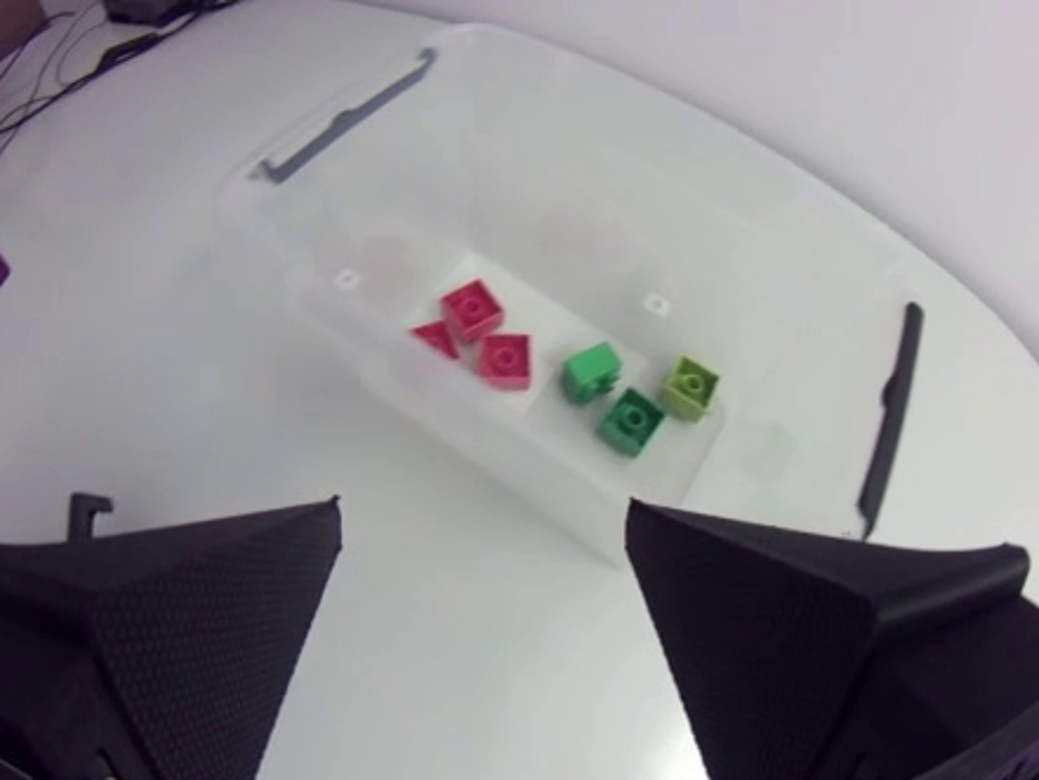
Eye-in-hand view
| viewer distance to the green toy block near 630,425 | 32.0 cm |
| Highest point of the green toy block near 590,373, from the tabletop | 3.6 cm |
